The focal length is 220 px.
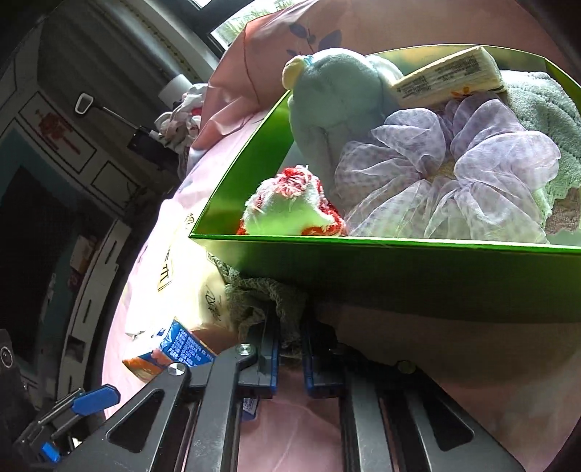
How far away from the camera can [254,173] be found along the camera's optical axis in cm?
14.2

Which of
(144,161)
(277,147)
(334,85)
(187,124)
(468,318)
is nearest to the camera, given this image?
(468,318)

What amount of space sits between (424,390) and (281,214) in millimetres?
86

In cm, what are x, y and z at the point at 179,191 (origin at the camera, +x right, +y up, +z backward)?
(-20.3, 10.6, -37.0)

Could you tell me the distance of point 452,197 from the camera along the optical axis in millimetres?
72

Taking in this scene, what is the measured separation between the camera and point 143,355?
0.081 metres

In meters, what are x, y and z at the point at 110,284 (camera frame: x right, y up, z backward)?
(-1.568, -0.313, -1.486)

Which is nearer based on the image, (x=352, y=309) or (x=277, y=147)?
(x=352, y=309)

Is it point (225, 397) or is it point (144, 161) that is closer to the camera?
point (225, 397)

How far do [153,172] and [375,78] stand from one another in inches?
85.70

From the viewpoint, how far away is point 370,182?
0.103 meters

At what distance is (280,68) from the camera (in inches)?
13.65

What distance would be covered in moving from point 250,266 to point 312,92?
115mm

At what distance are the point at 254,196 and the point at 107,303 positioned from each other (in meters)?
2.103

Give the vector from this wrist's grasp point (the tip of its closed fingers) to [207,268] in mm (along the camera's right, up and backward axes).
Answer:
(-53, 24, -6)

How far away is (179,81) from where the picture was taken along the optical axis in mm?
711

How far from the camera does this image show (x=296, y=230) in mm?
91

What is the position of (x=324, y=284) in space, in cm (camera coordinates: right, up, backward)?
(1.5, -1.6, -9.5)

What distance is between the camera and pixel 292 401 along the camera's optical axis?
0.102 meters

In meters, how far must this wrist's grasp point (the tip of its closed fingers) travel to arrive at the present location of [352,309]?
0.036

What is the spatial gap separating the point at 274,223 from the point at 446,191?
0.249 ft

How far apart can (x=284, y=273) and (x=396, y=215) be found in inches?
2.19

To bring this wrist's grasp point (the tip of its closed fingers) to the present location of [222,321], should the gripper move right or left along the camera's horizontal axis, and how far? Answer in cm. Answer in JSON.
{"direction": "left", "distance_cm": 3.9}

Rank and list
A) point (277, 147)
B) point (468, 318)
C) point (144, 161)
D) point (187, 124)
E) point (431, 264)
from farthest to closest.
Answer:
point (144, 161)
point (187, 124)
point (277, 147)
point (468, 318)
point (431, 264)

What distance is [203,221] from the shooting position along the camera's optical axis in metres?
0.114

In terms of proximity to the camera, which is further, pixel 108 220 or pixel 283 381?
pixel 108 220

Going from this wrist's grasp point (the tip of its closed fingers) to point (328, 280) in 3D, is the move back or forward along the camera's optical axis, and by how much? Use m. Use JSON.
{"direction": "back", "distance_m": 0.040}
